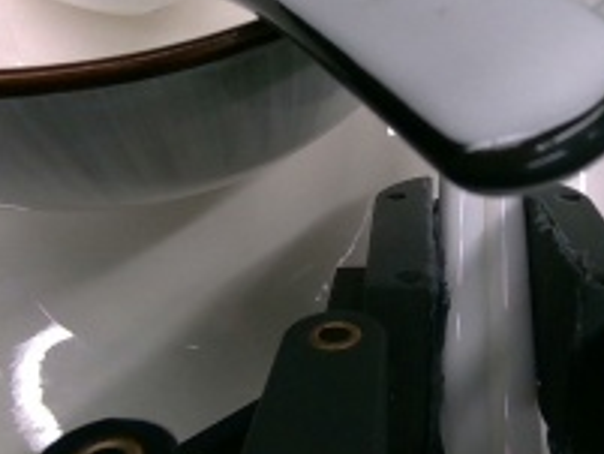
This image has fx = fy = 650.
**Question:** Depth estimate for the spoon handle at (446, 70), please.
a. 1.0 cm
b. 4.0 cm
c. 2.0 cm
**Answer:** b.

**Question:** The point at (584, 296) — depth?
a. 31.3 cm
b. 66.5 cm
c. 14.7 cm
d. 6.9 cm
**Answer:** d.

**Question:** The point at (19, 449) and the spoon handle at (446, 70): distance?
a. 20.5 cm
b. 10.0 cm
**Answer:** b.

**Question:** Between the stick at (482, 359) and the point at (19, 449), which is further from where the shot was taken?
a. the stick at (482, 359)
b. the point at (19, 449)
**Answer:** b.

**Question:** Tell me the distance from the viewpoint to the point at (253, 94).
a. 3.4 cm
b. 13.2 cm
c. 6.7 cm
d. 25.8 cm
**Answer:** c.

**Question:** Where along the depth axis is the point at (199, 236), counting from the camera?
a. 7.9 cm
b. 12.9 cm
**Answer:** b.

